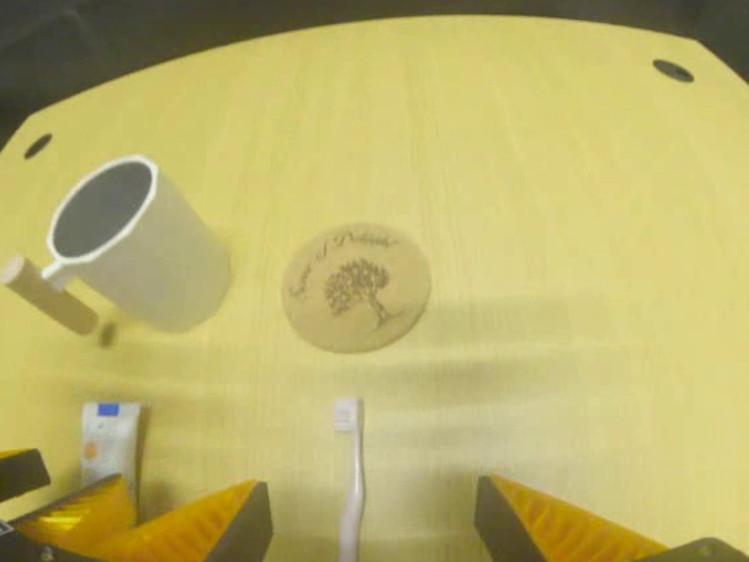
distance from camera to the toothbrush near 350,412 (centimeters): 21.2
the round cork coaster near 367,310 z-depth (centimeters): 24.2
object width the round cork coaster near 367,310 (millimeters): 86
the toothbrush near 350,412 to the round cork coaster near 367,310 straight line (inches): 2.6
